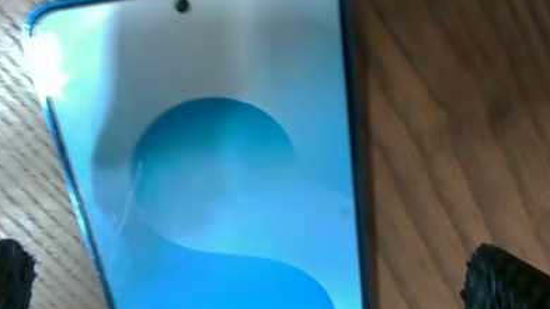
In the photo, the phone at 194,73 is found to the left of the gripper.
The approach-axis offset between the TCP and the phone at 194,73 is 1.3 inches.
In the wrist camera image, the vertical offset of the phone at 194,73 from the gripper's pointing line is 1.2 inches up.
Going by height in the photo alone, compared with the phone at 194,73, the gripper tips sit lower.
